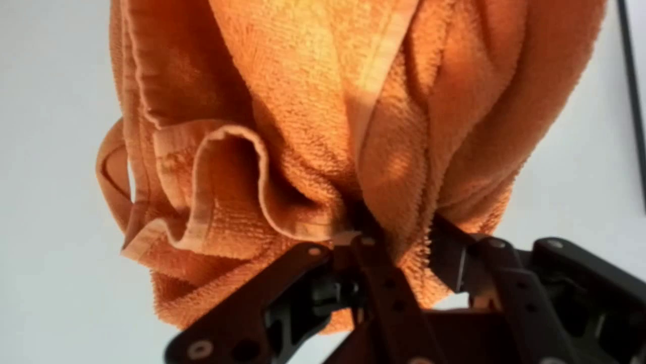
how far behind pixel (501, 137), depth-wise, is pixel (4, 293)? Depth difference is 14.4 inches.
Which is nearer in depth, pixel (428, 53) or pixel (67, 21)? Pixel (428, 53) sits closer.
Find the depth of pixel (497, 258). I'd estimate 4.5 inches.
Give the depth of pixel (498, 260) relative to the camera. 4.4 inches, roughly.
